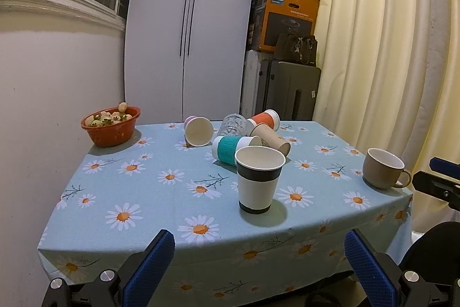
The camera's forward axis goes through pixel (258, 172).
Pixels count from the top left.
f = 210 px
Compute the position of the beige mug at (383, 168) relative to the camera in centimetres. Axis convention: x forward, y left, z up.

(41.0, -26.6, 1.0)

